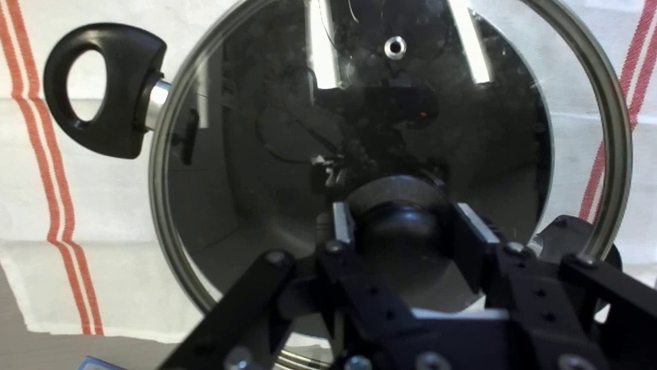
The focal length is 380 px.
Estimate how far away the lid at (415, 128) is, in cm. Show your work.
Actual span ≈ 25.0 cm
Edges: (151, 166), (623, 100)
Span in pixels = √((623 - 151)² + (166 - 100)²) = 477 px
Depth = focal length × actual span / span in pixels = 380 × 25.0 / 477 = 19.9 cm
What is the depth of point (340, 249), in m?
0.12
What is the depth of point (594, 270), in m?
0.11
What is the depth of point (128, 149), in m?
0.26
